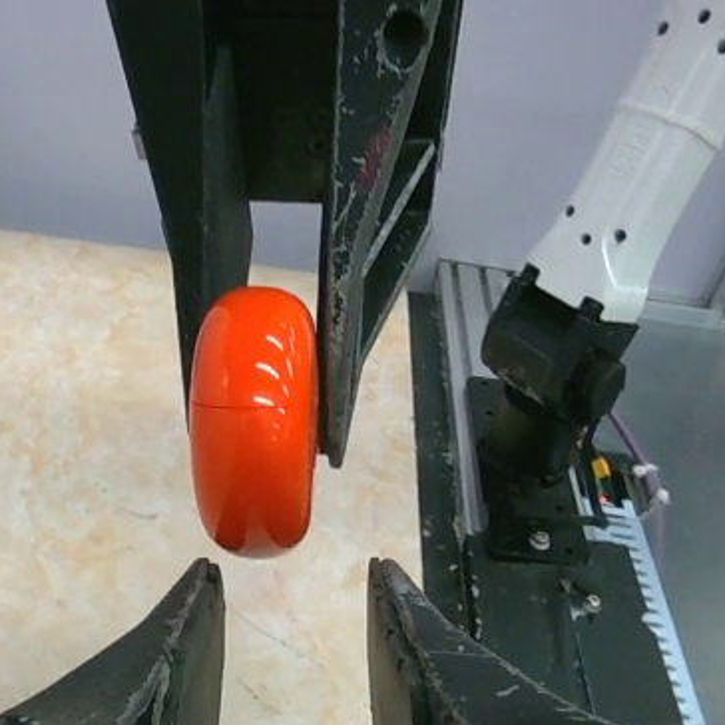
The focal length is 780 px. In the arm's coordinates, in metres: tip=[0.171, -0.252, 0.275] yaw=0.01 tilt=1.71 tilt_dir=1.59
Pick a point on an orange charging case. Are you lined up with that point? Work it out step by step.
Orange charging case: pixel (253, 379)
Going straight down, the gripper lands at: (297, 579)
Gap right in the image ≈ -0.009 m
Gap up in the image ≈ 0.004 m
Image right, in the arm's axes = (cos(yaw), sin(yaw)) = (cos(0.01), sin(0.01)) = (1.000, 0.010)
Image up, in the arm's axes = (-sin(yaw), cos(yaw)) = (-0.010, 1.000)
Move = gap right × image right + gap up × image up = -0.009 × (1.000, 0.010) + 0.004 × (-0.010, 1.000) = (-0.009, 0.004) m
Target = tip + move = (0.171, -0.252) + (-0.009, 0.004) = (0.162, -0.248) m
Distance to move = √((-0.009)² + 0.004²) = 0.010 m
Lined up (within 0.02 m)? 0.010 < 0.02, so yes
